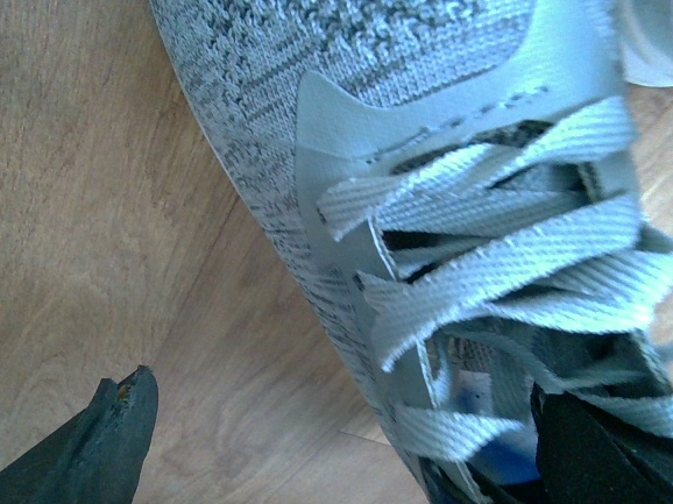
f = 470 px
To bring the fingertips to the grey sneaker at pixel [425, 151], the gripper must move 10 mm to the right, 52 mm up and 5 mm back.
